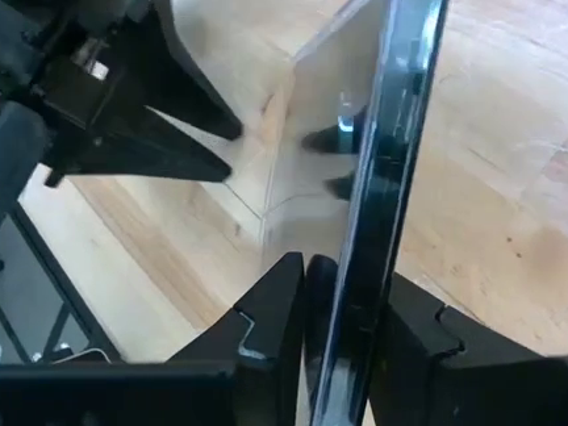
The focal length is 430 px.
Query: Can you measure the spot at <462, 325> to the spot at <518, 146>?
(A) 19.9 centimeters
(B) 6.6 centimeters
(C) 3.8 centimeters
(D) 11.4 centimeters
Result: (D) 11.4 centimeters
Query: Can you measure the spot at <563, 254> to the spot at <380, 421>?
(A) 17.8 centimeters
(B) 30.1 centimeters
(C) 6.3 centimeters
(D) 10.6 centimeters
Result: (D) 10.6 centimeters
Query: Can you measure the spot at <201, 112> to the spot at <473, 63>?
(A) 13.4 centimeters
(B) 7.5 centimeters
Result: (A) 13.4 centimeters
